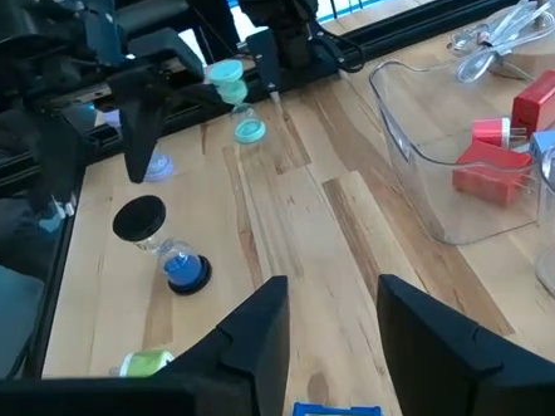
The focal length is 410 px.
In the robot's view, is the red block located at 492,184 wider than 4.2 inches? (yes/no) no
which direction does the red block located at 492,184 have to move sideways to be centered in the pic? left
